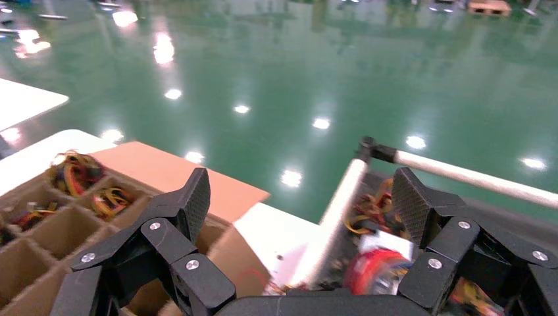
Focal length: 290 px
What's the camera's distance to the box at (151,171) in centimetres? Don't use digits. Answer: fifty-seven centimetres
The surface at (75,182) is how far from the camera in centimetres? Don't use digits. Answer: fifty-four centimetres
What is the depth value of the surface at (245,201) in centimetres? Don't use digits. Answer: fifty-two centimetres
